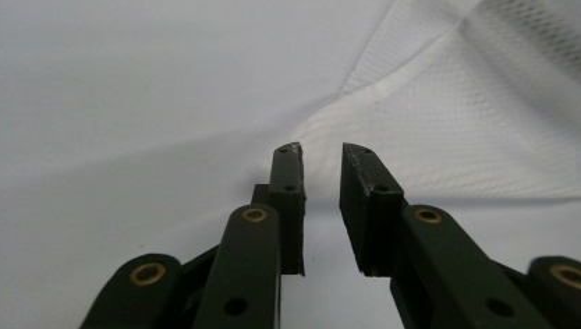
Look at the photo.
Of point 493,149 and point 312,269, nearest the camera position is point 312,269.
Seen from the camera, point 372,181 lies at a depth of 8.1 cm.
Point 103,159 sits 12.0 cm from the camera.
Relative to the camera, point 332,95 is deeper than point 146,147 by 5.0 cm.
